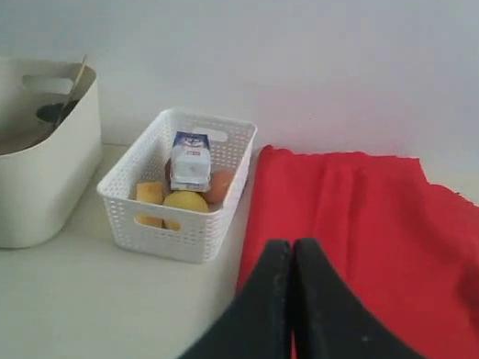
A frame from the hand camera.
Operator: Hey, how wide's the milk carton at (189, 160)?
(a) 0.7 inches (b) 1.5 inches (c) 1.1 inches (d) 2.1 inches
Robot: d
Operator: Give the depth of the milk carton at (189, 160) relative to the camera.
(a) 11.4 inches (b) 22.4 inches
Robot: b
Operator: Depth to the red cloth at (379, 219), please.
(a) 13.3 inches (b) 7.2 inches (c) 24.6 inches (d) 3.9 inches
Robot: c
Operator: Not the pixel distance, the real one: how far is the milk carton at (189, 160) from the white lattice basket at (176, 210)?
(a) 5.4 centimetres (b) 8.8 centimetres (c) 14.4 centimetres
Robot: b
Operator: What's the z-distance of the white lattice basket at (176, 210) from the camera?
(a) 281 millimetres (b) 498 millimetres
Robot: b
